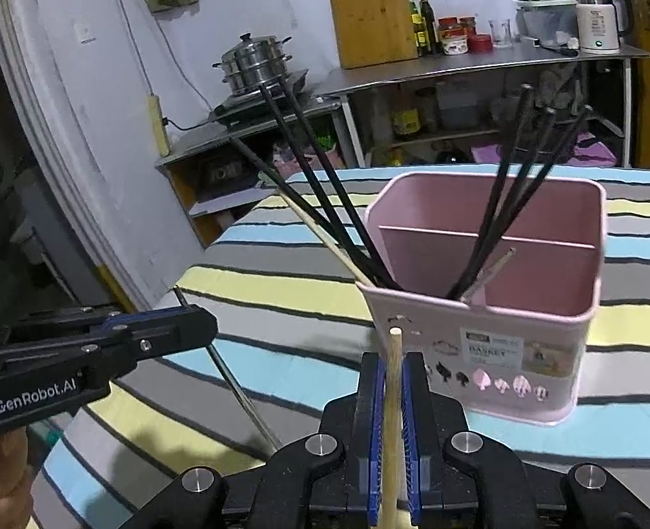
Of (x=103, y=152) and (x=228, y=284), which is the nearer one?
(x=228, y=284)

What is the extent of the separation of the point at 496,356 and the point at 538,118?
1.448 m

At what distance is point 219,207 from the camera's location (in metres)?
1.523

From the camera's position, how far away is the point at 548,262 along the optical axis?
204mm

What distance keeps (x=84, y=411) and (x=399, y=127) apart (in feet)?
4.829

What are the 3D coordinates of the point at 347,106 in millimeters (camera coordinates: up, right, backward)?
(516, 62, -1228)

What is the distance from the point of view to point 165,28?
144.4 cm

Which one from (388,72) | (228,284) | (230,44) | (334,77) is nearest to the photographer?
(228,284)

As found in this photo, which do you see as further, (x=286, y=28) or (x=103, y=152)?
(x=286, y=28)

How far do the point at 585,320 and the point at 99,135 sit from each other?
1391 millimetres

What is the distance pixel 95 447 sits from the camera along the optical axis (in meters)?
0.344

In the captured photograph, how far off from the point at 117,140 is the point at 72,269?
3.085 feet

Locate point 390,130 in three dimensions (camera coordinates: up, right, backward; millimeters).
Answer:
(547, 256, -1538)

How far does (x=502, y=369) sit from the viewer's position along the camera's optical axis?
22.1 centimetres

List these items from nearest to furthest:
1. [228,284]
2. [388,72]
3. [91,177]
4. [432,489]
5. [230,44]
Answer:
[432,489], [228,284], [91,177], [388,72], [230,44]

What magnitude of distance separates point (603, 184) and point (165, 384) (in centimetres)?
59.5

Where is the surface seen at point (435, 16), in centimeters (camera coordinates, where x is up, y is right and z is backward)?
(100.7, 40.7, -133.6)

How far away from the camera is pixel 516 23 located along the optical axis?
1279 millimetres

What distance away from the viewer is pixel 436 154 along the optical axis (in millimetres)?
1631

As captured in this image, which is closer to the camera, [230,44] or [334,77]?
[334,77]

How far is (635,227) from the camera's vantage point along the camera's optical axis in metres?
0.334

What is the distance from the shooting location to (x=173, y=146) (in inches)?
57.55

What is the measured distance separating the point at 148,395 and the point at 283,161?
1.119 metres
